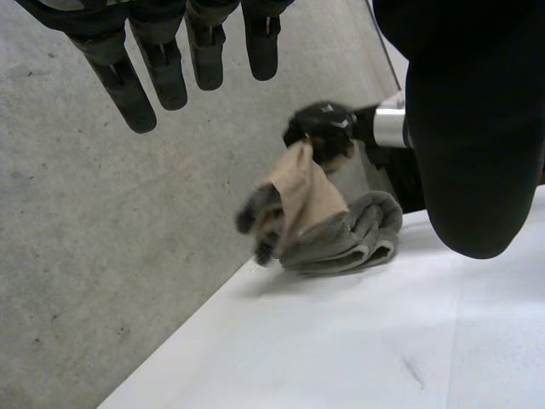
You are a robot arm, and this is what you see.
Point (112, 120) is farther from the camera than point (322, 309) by 18.9 cm.
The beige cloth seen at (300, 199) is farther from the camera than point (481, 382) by 23.2 cm.
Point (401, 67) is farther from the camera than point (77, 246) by 168.8 cm.
